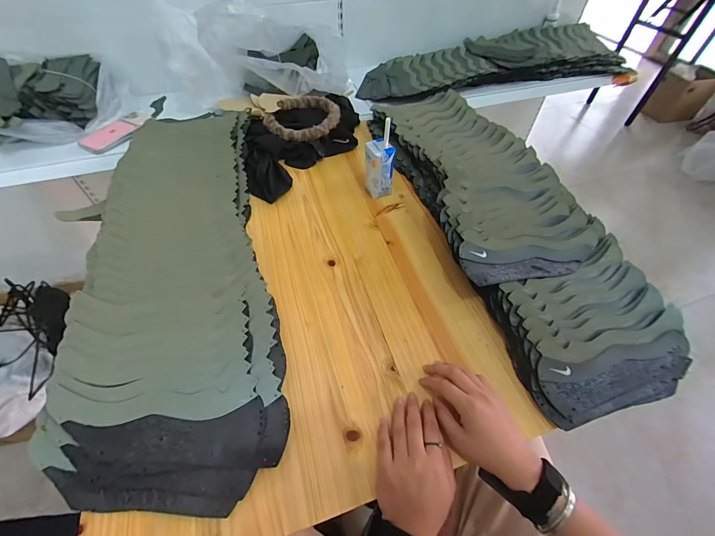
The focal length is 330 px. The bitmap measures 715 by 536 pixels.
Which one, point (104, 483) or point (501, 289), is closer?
point (104, 483)

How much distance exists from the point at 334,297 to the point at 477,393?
0.25 metres

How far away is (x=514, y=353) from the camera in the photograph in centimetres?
46.7

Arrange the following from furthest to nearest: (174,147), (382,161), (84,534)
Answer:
(174,147) > (382,161) > (84,534)

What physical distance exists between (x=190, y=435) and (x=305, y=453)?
0.443ft

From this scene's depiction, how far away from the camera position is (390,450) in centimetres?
38.1

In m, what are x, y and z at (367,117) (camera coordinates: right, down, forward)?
(0.029, -0.418, 0.905)

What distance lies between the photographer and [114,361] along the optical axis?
42.5 centimetres

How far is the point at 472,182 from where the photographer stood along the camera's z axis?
2.043ft

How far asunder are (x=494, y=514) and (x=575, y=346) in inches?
12.74

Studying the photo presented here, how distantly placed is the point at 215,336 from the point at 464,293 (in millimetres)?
388

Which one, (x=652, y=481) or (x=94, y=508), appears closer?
(x=94, y=508)

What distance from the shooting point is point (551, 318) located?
1.573 ft

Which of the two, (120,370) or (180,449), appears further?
(120,370)

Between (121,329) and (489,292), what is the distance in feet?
1.78

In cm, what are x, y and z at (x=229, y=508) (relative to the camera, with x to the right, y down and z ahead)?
(-13.9, 26.2, 35.3)

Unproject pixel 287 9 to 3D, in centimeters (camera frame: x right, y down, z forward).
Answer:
(-22.2, -82.1, 103.1)

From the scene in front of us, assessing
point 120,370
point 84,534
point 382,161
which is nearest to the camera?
point 84,534

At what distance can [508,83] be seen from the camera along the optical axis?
1.20 m

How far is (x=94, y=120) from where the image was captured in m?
0.82

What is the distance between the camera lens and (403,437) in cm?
38.6

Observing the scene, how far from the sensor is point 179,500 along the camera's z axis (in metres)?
0.36

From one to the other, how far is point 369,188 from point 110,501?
60.8 centimetres
